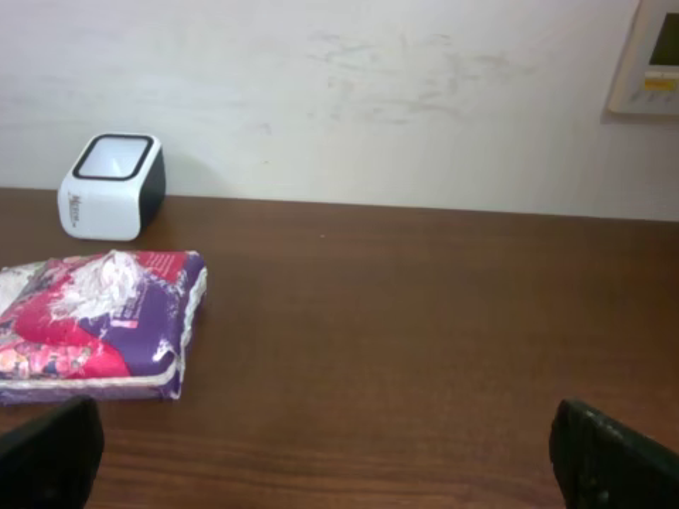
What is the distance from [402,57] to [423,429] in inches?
16.97

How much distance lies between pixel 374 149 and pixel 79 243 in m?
0.37

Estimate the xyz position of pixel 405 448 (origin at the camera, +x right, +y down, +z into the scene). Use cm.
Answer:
(4.1, 12.3, 29.2)

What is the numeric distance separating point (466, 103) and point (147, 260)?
42.7 centimetres

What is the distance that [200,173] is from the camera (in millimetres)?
619

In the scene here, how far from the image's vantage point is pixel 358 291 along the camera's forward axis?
446 mm

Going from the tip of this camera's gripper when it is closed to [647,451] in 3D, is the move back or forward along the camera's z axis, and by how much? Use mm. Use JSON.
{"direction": "back", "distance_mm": 24}

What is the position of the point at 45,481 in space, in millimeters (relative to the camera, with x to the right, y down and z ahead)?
(-51, 39, 77)

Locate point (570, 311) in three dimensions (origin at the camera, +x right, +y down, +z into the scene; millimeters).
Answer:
(218, 54, 439)

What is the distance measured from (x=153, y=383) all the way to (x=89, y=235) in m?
0.28

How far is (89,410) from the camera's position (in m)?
0.09

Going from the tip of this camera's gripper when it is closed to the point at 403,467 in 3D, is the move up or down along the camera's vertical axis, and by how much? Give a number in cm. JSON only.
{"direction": "down", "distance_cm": 9.5}

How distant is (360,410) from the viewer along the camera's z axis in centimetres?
31.6

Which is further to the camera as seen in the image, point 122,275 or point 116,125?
point 116,125

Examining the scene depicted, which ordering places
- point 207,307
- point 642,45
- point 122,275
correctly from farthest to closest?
point 642,45
point 207,307
point 122,275

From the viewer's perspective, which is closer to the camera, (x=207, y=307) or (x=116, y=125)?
(x=207, y=307)

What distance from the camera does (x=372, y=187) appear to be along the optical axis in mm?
630

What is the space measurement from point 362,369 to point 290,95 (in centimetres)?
37.1

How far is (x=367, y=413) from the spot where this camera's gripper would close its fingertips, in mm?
232

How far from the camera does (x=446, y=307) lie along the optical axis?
0.43m

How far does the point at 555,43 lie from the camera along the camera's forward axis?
0.55m

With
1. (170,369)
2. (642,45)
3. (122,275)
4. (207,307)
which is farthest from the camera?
(642,45)

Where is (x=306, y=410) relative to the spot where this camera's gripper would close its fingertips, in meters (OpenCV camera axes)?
(-0.019, 0.072, 0.218)

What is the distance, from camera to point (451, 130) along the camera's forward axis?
594 mm

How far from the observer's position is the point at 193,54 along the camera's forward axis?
54.8 centimetres

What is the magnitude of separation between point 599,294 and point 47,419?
50.3cm

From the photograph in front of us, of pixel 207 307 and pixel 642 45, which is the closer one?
pixel 207 307
